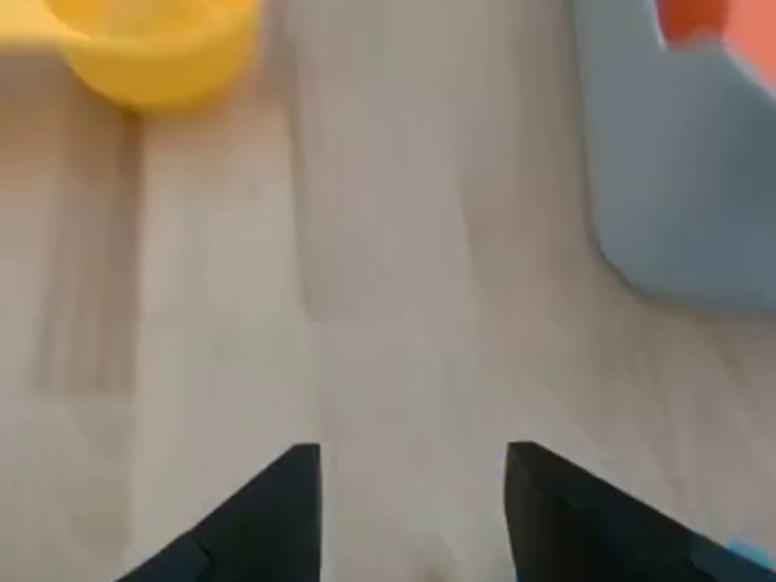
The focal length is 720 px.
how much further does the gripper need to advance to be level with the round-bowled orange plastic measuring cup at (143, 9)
159 mm
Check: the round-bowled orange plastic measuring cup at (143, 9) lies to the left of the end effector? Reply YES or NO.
YES
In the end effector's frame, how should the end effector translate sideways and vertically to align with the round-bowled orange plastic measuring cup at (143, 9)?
left: 75 mm, up: 77 mm
